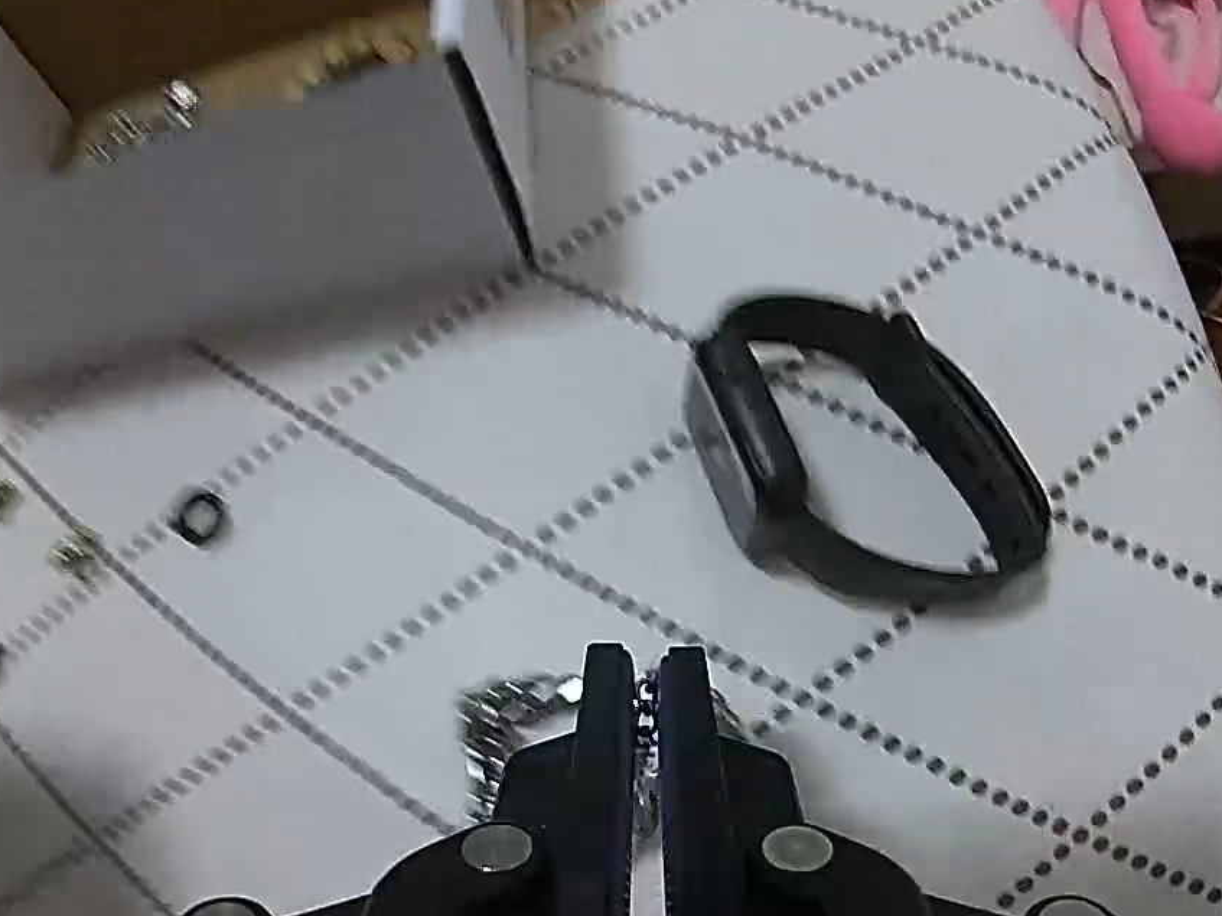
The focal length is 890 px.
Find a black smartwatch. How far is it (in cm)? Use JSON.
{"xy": [740, 436], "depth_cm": 14.9}
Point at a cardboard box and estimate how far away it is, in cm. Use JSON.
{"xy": [19, 254], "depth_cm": 16.3}
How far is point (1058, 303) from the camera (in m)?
0.185
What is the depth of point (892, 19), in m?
0.225
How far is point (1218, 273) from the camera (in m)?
0.638
